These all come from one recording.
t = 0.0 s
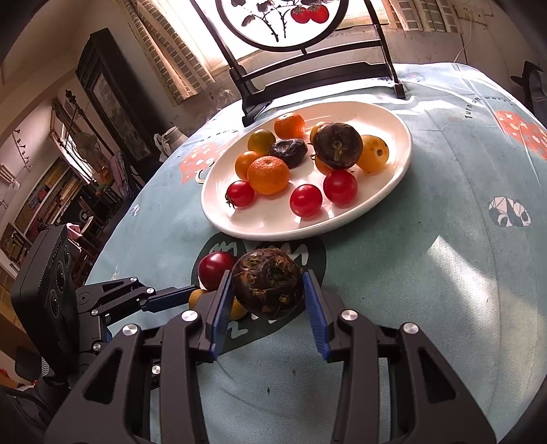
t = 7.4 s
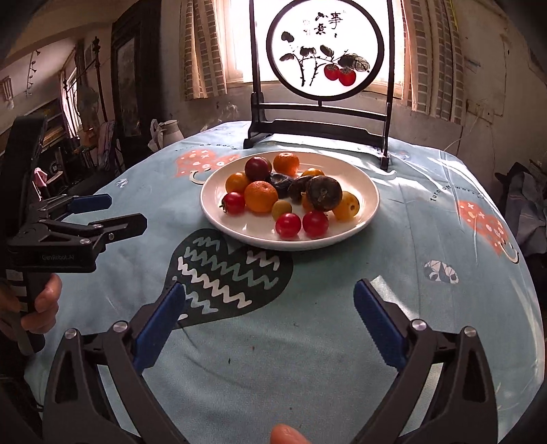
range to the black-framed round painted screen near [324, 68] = 38.6 cm.
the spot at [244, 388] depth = 12.5 cm.
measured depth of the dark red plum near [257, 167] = 30.7 cm.
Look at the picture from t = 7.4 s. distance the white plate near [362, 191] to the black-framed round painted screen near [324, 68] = 32.8 cm.
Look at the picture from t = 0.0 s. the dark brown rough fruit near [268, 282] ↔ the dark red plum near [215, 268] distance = 7.3 cm.
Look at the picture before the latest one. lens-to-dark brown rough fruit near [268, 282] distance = 11.0 cm.
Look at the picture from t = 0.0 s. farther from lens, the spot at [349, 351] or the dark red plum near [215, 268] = The dark red plum near [215, 268].
